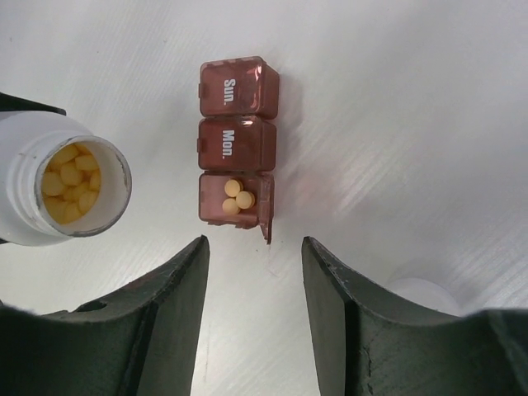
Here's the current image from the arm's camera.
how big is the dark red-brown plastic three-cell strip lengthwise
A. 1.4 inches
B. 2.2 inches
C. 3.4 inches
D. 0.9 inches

C

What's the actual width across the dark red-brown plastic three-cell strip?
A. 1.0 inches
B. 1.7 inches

B

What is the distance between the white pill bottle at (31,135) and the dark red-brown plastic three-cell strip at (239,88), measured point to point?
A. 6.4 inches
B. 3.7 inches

B

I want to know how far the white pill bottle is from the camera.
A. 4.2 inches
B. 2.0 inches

A

